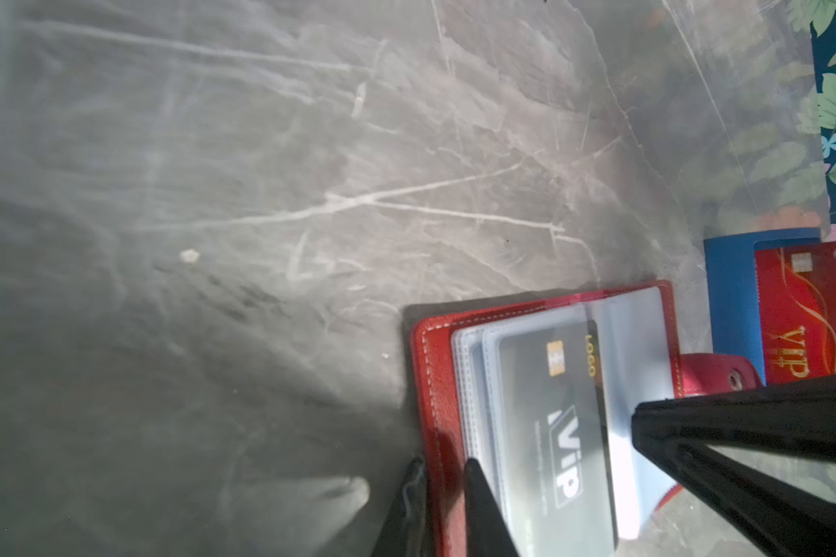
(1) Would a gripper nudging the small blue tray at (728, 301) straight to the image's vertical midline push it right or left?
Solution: left
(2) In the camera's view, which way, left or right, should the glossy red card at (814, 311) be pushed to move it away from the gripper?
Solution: right
